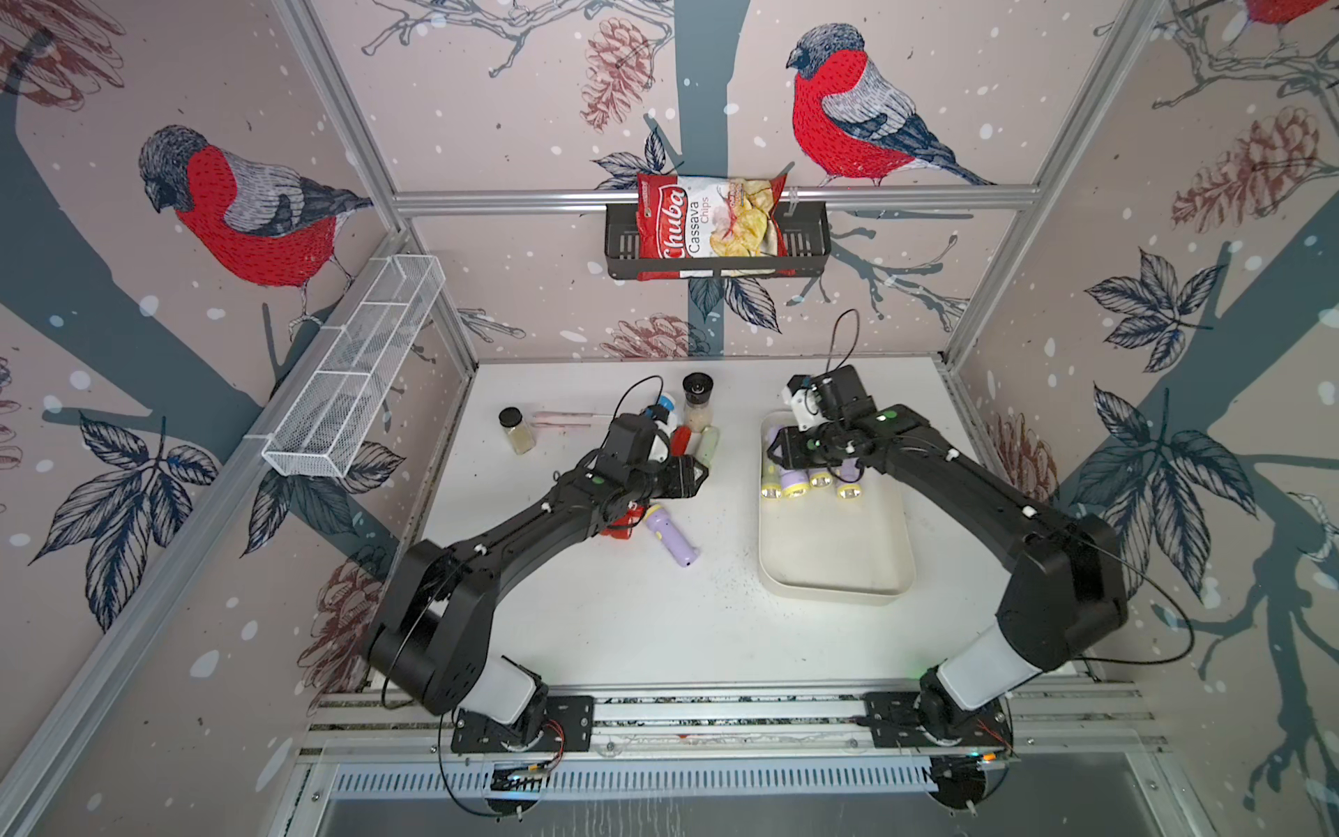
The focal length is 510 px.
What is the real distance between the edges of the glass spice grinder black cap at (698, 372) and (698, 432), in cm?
13.0
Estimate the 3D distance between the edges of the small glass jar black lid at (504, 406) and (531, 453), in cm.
11.7
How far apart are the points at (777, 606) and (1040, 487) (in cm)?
56.7
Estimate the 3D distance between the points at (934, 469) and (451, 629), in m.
0.499
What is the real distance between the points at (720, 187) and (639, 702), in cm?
84.0
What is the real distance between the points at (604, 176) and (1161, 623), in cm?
113.2
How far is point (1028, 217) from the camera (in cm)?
96.7
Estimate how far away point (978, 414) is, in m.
1.179
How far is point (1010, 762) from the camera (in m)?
0.698
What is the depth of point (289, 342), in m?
0.736
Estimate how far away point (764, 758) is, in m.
0.724
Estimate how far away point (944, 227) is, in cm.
102.0
